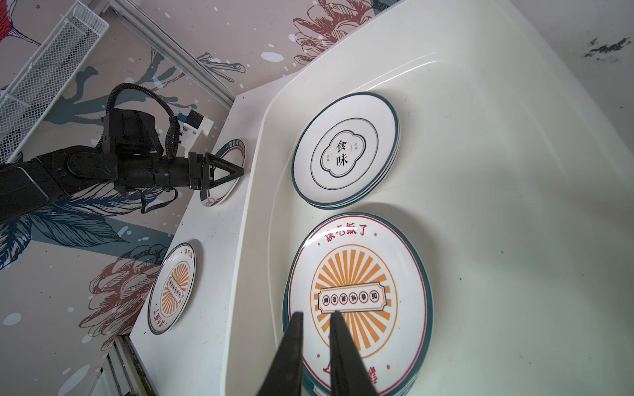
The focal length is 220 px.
Which is at less depth: the spot at <562, 338> or the spot at <500, 112>?
(A) the spot at <562, 338>
(B) the spot at <500, 112>
Answer: (A)
Find the distance between the spot at <548, 337> and the spot at <312, 305>.
(A) 13.4 centimetres
(B) 34.3 centimetres
(C) 21.4 centimetres
(D) 54.9 centimetres
Answer: (C)
Which sits closer to the camera, the spot at <312, 305> or the spot at <179, 348>, in this frame?
(A) the spot at <179, 348>
(B) the spot at <312, 305>
Answer: (B)
Figure out whether the spot at <432, 322> or the spot at <67, 289> is nearer the camera.
(A) the spot at <432, 322>
(B) the spot at <67, 289>
Answer: (A)
Taking depth into account, what's the distance between the spot at <179, 348> and the spot at <500, 112>?
(A) 38.3 centimetres
(B) 61.8 centimetres
(C) 23.7 centimetres
Answer: (B)
Need depth of the spot at <548, 337> from the camera.
(A) 10.7 centimetres
(B) 16.8 centimetres
Answer: (B)
Between the spot at <67, 289> and the spot at <562, 338>, how far is it?
(A) 59.2 centimetres
(B) 85.6 centimetres
Answer: (B)
